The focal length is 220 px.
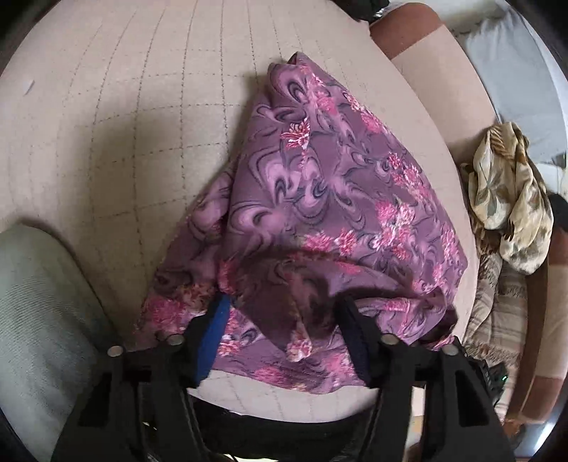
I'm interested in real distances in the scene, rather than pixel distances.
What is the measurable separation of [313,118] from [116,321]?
0.199 metres

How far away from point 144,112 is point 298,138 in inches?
4.49

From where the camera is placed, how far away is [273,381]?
5.48 inches

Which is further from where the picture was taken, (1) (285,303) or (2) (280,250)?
(2) (280,250)

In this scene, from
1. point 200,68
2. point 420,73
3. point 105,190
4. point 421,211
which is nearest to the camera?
point 105,190

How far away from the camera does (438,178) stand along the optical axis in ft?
1.117

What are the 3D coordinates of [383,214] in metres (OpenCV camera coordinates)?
(0.092, -0.020, 0.185)

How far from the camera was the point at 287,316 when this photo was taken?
0.335 feet

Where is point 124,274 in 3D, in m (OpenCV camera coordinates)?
(-0.098, 0.023, 0.109)

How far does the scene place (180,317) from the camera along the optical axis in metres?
0.114

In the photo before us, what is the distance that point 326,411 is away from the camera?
0.166 metres

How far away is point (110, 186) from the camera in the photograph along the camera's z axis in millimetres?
106

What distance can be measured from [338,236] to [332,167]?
5.3 cm

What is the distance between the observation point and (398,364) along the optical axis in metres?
0.055

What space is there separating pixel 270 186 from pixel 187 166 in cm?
5.8

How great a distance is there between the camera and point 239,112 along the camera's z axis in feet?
0.493

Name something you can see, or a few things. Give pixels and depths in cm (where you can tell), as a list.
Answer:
- quilted beige cushion (124, 124): 10.8 cm
- grey-green fabric mass (36, 320)
